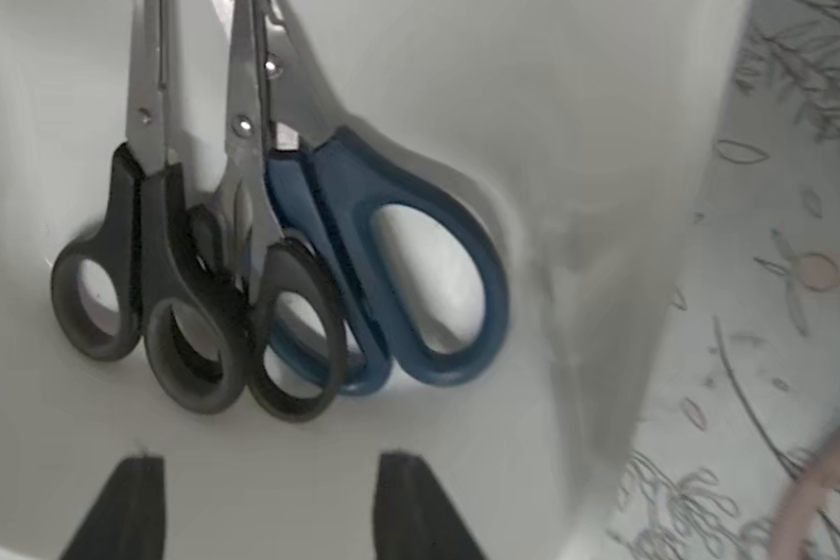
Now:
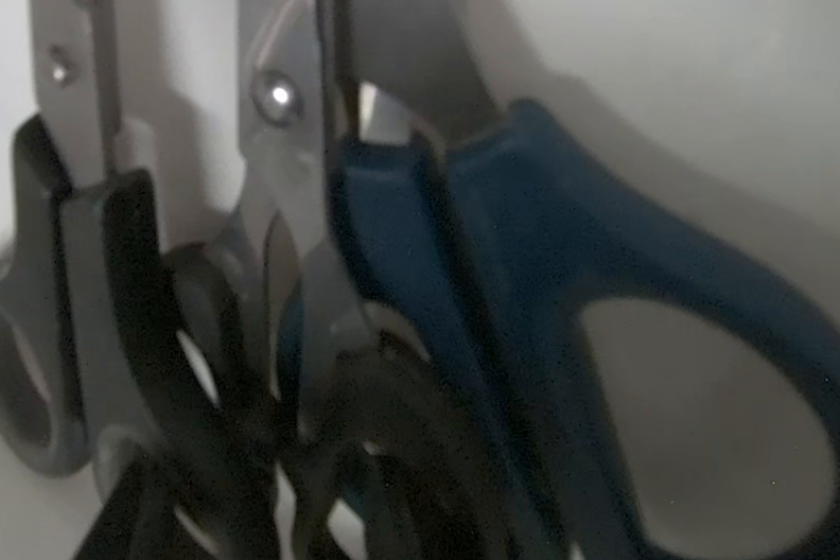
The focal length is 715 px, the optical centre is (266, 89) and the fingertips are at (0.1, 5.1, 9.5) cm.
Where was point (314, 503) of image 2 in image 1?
[259, 336]
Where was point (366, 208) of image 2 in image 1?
[278, 179]
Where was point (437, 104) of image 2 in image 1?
[306, 130]
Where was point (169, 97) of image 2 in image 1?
[184, 135]
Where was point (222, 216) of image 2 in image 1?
[209, 194]
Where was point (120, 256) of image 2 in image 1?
[171, 205]
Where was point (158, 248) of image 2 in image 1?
[185, 205]
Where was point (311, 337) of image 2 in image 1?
[255, 250]
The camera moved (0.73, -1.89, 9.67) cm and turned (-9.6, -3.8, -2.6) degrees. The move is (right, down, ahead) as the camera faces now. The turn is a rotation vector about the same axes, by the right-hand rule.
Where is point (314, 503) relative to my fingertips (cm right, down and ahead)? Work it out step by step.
Same point in image 1: (259, 336)
Lens distortion: small
With the camera's turn undone = (259, 336) rotated by (9.6, 3.8, 2.6) degrees = (298, 209)
Disparity in y = 209 - 503 = -294 px
Pixels from centre = 209 - 89 = 120 px
Depth = (focal length * move down - pixels from centre * move ahead) / disparity = (715 * (-1.89) - 120 * 9.67) / (-294) = (-1351.35 - 1160.4) / (-294) = -2511.75 / (-294) = 8.5 cm
Right of the camera: about 0.6 cm
Down from the camera: about 4.6 cm
Offset = (right, down, depth) - fingertips = (0.6, 4.6, 8.5) - (0.1, 5.1, 9.5) = (0.5, -0.5, -1.0) cm
Would closing now pinch that exact spot? yes
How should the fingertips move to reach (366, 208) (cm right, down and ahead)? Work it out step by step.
Same point in image 1: (278, 179)
Lens distortion: small
With the camera's turn undone = (278, 179) rotated by (9.6, 3.8, 2.6) degrees = (324, 60)
Disparity in y = 60 - 208 = -148 px
Pixels from centre = 60 - 89 = -29 px
Depth = (focal length * move down - pixels from centre * move ahead) / disparity = (715 * (-1.89) - (-29) * 9.67) / (-148) = (-1351.35 - (-280.43)) / (-148) = -1070.92 / (-148) = 7.2 cm
Right of the camera = (x - centre x) * depth / focal length = (366 - 266) * 7.2 / 715 = 1.0 cm
Down from the camera = (y - centre y) * depth / focal length = (208 - 89) * 7.2 / 715 = 1.2 cm
Offset = (right, down, depth) - fingertips = (1.0, 1.2, 7.2) - (0.1, 5.1, 9.5) = (0.9, -3.9, -2.3) cm
Would closing now pinch that exact spot? no
